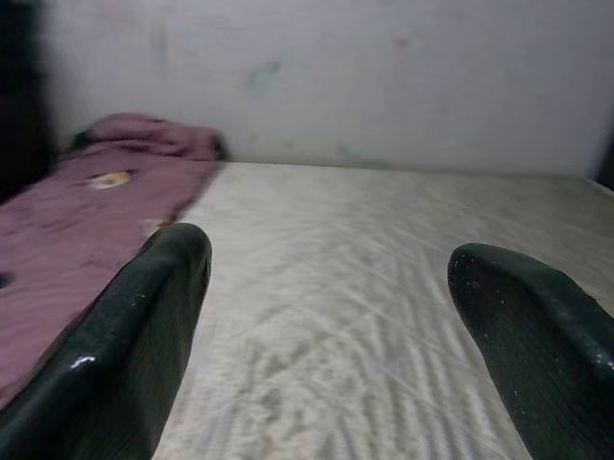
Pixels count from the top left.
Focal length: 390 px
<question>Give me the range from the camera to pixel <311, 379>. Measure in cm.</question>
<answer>53.2 cm</answer>
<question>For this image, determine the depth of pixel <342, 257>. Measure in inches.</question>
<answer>31.4 in</answer>
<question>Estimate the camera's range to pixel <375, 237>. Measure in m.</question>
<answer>0.870 m</answer>
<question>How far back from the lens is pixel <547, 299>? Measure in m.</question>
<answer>0.069 m</answer>
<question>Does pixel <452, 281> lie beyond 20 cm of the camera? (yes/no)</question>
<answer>no</answer>
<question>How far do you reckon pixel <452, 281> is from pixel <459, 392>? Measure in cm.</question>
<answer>48.8 cm</answer>
